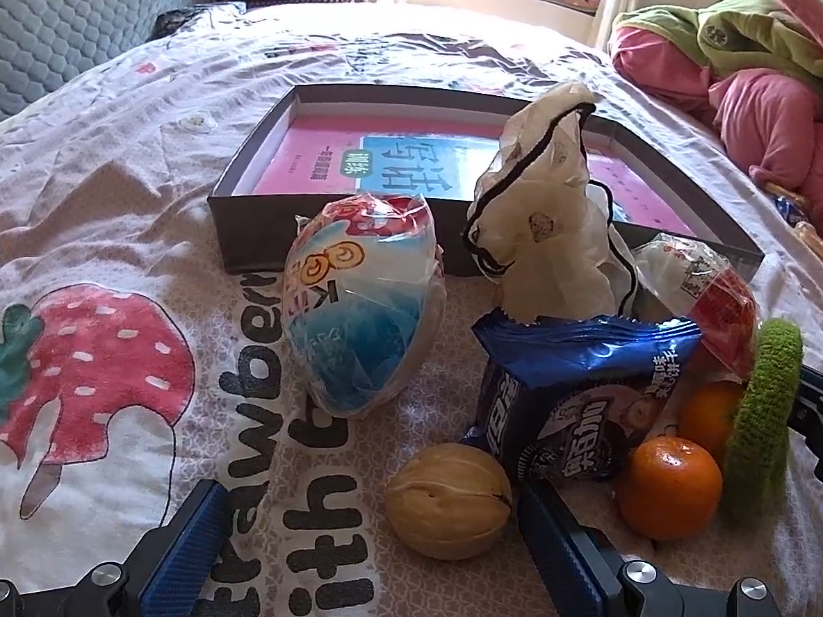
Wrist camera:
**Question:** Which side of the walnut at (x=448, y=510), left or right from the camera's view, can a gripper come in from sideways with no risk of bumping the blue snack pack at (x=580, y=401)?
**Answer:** left

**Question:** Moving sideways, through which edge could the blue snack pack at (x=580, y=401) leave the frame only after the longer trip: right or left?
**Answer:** left

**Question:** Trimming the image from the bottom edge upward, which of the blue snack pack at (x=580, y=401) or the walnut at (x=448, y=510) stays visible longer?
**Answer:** the blue snack pack

